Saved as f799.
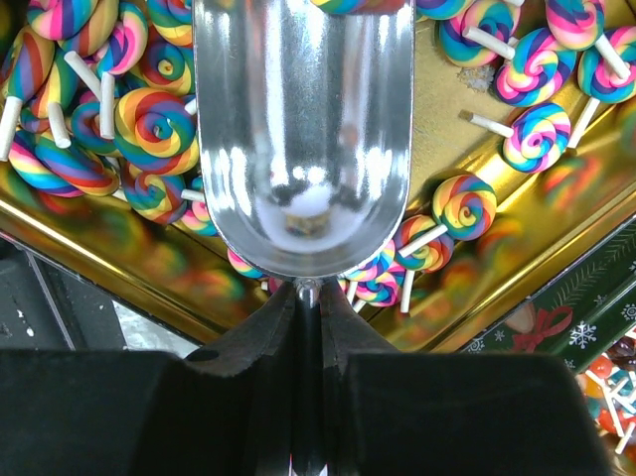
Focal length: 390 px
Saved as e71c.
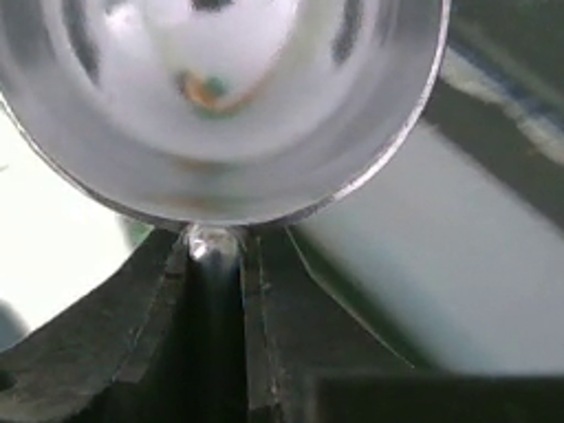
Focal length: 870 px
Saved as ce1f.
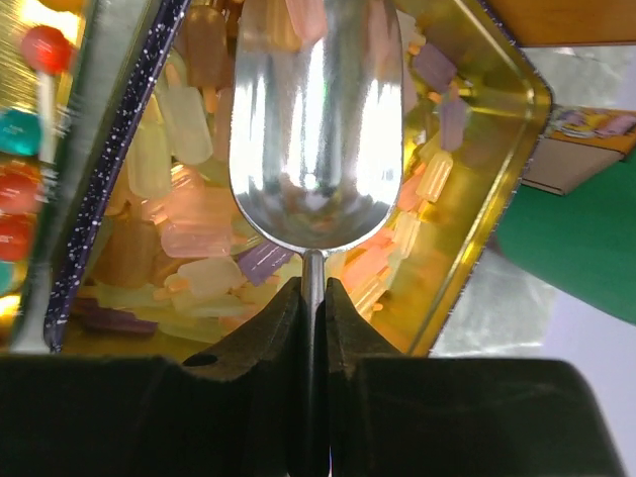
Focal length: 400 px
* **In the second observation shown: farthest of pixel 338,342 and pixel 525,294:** pixel 525,294
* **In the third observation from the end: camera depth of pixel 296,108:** 10.6cm
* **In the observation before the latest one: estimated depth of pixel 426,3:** 10.6cm
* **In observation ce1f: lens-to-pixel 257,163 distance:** 12.3cm
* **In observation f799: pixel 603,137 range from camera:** 14.6cm
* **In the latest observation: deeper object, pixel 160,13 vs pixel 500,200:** pixel 500,200
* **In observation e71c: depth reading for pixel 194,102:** 10.8cm
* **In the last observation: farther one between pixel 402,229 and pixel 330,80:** pixel 402,229
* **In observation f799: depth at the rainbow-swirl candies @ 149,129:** 11.4cm
